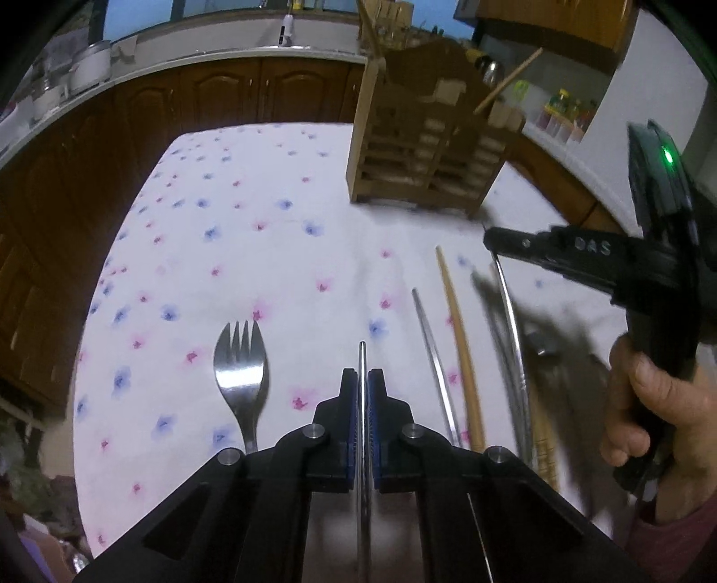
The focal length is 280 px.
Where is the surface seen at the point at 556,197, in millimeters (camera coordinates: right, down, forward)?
(435, -245, 473)

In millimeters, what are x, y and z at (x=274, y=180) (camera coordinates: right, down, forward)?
(-84, -124, 240)

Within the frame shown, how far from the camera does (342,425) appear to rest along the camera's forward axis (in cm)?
7.7

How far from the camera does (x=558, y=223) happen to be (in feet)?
1.167

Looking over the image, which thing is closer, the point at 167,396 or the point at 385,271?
the point at 167,396

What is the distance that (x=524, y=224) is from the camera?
307 mm

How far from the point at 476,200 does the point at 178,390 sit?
0.975 ft

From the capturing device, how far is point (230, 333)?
0.475ft

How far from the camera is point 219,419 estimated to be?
11.7 centimetres

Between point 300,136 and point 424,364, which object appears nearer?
point 424,364

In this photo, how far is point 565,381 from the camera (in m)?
0.177

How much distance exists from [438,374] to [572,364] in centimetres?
14.1

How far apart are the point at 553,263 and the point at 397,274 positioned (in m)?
0.109

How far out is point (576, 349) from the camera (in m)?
0.200

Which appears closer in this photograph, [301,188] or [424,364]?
[424,364]

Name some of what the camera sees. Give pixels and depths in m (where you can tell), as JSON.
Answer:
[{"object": "floral tablecloth", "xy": [233, 250], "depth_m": 0.180}, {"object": "wooden utensil holder", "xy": [426, 148], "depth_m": 0.202}, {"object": "steel fork", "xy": [240, 372], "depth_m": 0.133}, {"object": "wooden chopstick", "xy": [461, 341], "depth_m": 0.176}, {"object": "metal chopstick", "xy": [362, 358]}]

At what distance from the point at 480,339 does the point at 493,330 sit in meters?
0.017

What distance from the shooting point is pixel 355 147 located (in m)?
0.213
